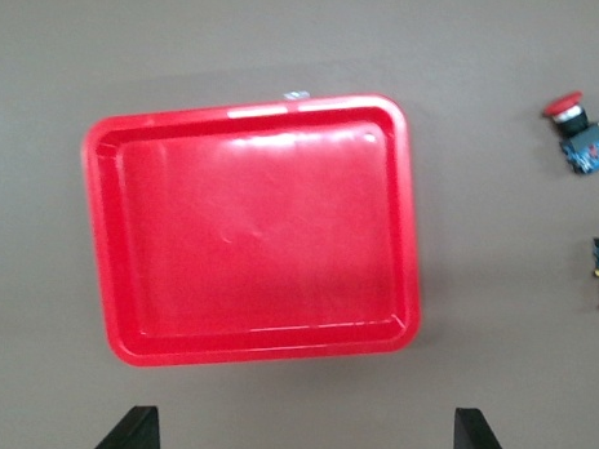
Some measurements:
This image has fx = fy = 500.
Q1. Give me the fingertip distance to the red tray seen at (253,227). (in m) Digits only.
A1. 0.385

